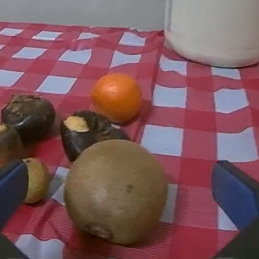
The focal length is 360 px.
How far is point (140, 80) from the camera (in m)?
0.34
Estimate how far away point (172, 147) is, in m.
0.26
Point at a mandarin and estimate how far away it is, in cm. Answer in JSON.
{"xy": [116, 98], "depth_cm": 26.4}
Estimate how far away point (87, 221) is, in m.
0.17
